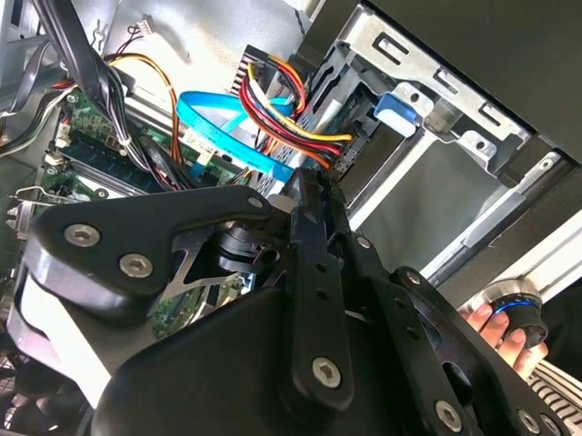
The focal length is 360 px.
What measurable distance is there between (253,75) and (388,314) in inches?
4.38

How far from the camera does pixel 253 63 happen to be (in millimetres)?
150

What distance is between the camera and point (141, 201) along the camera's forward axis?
0.283 feet

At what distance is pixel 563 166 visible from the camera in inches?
5.47

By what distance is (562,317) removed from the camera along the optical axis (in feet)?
2.164

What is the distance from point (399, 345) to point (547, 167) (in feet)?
0.367

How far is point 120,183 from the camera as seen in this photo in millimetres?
286

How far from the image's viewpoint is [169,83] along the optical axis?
0.265 m

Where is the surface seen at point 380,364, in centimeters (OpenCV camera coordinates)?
(2.0, 3.3, 7.9)

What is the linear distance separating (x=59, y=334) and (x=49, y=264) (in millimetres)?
14

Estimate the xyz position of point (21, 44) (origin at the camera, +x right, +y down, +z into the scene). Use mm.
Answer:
(-145, -93, 193)

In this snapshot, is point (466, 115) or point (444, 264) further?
point (444, 264)

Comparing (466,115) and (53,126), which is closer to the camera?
(466,115)

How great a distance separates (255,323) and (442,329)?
0.060m

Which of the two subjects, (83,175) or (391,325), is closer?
(391,325)

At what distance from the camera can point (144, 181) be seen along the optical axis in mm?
294

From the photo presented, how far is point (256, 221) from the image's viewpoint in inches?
4.22

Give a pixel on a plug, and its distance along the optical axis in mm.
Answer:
(337, 157), 151 mm
